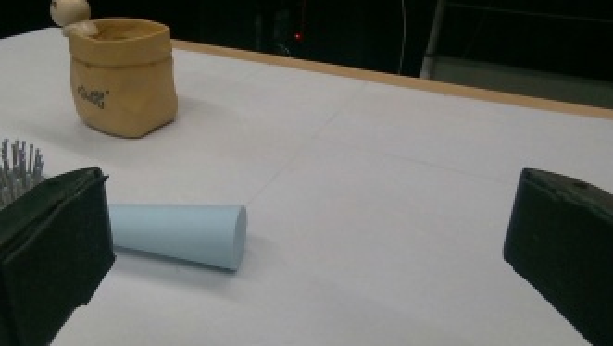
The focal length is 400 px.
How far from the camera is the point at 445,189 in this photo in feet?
0.911

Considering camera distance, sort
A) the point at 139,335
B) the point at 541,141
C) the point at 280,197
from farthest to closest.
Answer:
the point at 541,141
the point at 280,197
the point at 139,335

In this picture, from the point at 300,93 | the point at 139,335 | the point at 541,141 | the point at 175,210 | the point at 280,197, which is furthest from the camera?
the point at 300,93

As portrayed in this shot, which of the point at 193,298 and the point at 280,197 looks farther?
the point at 280,197

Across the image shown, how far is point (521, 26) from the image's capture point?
1519 millimetres

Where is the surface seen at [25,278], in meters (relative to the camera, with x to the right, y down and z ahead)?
(-0.042, 0.016, 0.057)

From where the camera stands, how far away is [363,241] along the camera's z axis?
228 millimetres

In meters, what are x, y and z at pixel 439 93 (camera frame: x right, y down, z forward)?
(0.139, -0.084, 0.436)

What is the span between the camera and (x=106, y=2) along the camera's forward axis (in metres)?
1.380

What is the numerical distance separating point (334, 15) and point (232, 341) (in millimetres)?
1775

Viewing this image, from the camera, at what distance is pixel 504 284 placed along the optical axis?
20.9cm

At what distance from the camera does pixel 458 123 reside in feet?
1.222

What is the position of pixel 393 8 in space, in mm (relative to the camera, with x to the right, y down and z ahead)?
(346, -661, 1636)

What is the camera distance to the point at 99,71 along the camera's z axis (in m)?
0.284

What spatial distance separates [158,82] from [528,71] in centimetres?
158.6

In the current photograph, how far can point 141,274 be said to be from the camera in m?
0.193

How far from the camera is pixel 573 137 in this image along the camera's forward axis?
36.2 centimetres

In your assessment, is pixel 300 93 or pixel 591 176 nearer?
pixel 591 176

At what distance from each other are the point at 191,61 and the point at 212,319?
0.376 meters

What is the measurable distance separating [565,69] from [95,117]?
1652mm

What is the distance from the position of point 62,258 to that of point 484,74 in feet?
5.772

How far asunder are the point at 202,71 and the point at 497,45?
4.773 ft

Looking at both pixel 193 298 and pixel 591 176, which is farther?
pixel 591 176
